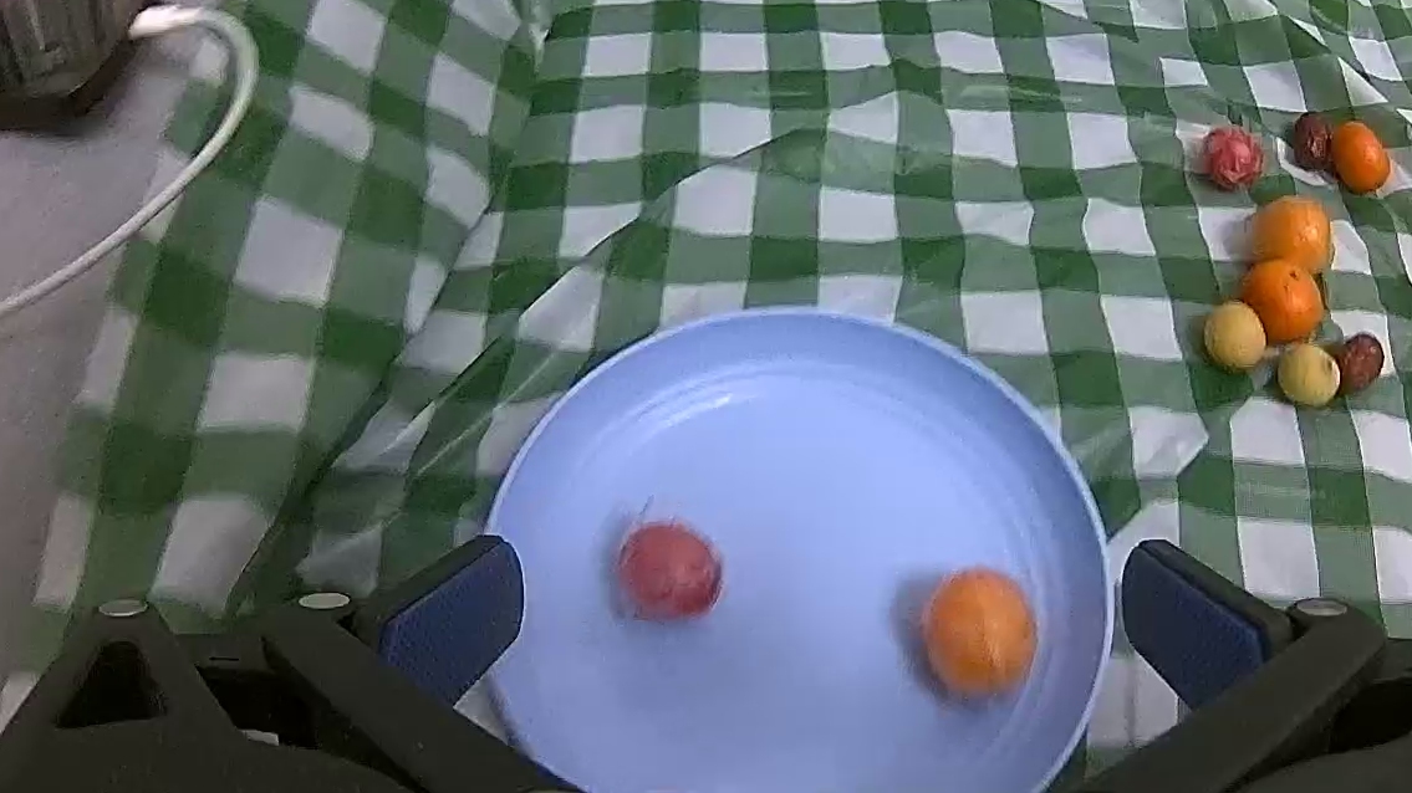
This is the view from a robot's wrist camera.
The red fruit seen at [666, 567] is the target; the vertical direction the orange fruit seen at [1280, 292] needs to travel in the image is down.
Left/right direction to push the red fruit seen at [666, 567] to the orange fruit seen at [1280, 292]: right.
